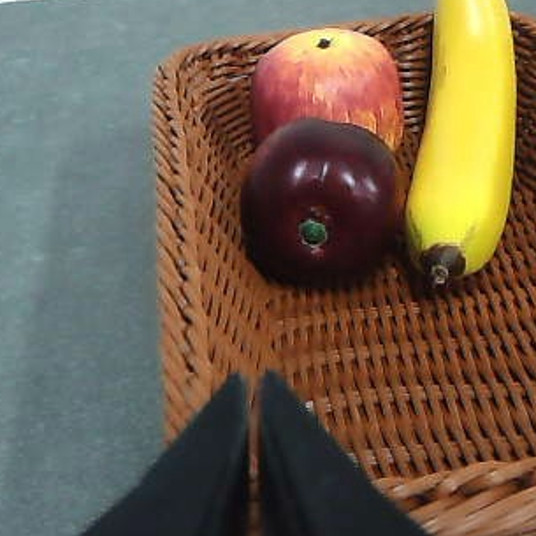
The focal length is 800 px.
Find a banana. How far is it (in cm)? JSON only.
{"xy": [457, 202], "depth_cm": 29.2}
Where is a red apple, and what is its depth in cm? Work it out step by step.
Position in the image: (324, 72)
Endpoints: (251, 83), (399, 91)
Apparent size = √((399 - 251)² + (91 - 83)²) = 148 px
True size ≈ 6.5 cm
Depth = focal length × true size / apparent size = 800 × 6.5 / 148 = 35.1 cm
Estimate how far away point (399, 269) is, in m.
0.320
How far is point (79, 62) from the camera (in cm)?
56.3
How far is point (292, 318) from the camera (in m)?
0.301
